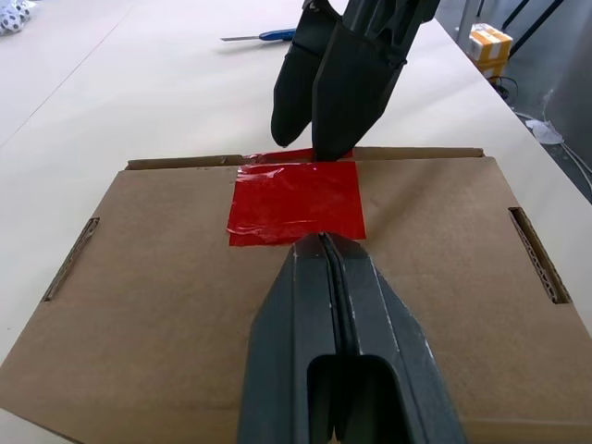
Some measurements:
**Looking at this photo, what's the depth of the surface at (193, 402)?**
about 8.2 centimetres

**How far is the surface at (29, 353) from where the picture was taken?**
about 9.3 centimetres

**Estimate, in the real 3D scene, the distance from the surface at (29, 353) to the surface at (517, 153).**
about 28.2 centimetres

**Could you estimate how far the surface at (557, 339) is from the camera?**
about 8.5 centimetres

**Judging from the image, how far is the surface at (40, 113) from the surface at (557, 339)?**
about 43.5 centimetres

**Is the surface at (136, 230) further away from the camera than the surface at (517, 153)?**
no

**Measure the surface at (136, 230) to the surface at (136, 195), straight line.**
about 1.8 centimetres

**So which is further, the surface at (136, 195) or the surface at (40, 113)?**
the surface at (40, 113)

